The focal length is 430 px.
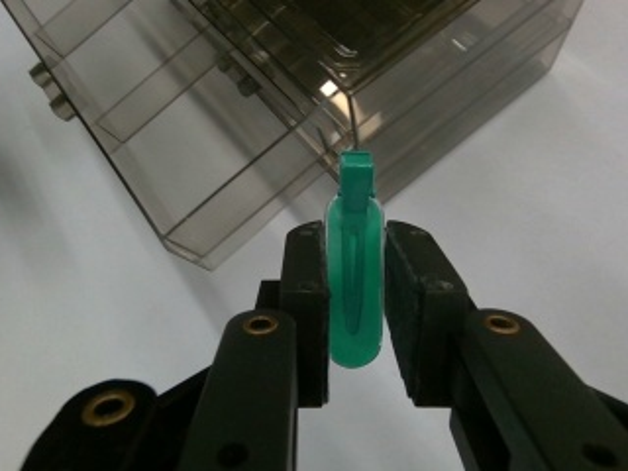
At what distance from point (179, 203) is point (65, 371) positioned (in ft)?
0.37

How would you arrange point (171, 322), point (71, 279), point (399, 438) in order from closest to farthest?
point (399, 438) < point (171, 322) < point (71, 279)

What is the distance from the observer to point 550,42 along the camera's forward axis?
20.5 centimetres

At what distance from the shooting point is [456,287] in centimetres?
7.6

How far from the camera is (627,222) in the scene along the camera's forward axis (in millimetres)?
201

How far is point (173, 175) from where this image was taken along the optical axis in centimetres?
26.4

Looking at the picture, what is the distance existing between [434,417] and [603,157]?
0.15 metres

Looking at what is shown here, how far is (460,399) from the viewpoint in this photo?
76 millimetres

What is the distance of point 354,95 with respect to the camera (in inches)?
5.30

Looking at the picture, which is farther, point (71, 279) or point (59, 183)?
point (59, 183)

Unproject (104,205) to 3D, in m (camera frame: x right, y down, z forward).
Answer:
(-0.130, -0.019, 0.267)

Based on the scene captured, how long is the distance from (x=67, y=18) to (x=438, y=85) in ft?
0.59

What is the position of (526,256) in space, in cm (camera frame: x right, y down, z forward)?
(10.4, 1.0, 20.5)

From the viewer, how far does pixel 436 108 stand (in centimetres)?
18.0

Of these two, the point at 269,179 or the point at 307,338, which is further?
the point at 269,179

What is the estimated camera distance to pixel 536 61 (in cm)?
21.1
